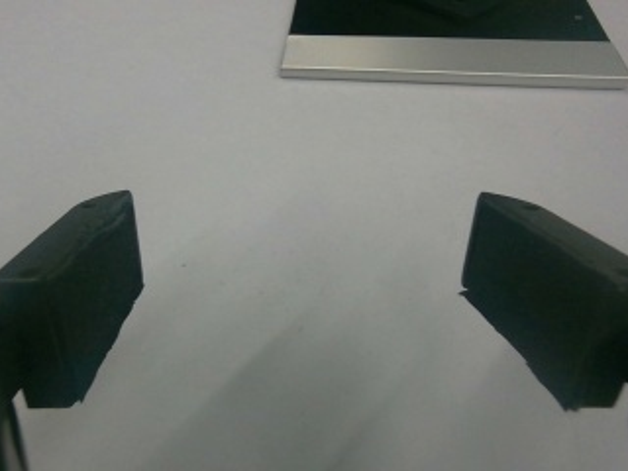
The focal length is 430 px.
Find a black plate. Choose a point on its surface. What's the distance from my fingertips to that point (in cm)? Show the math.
Where the fingertips would meet: pixel (313, 259), depth ~ 11.2 cm
Black plate: pixel (454, 40), depth ~ 24.4 cm
Forward = object depth - fingertip depth = 24.4 - 11.2 = 13.2 cm
Right of the fingertips ~ 9.4 cm
Down from the fingertips ~ -11.9 cm
Total distance = sqrt(forward**2 + right**2 + down**2) = sqrt(13.2**2 + 9.4**2 + (-11.9)**2) = 20.1 cm
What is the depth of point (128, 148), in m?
0.194
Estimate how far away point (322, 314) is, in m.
0.142
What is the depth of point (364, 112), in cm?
20.8
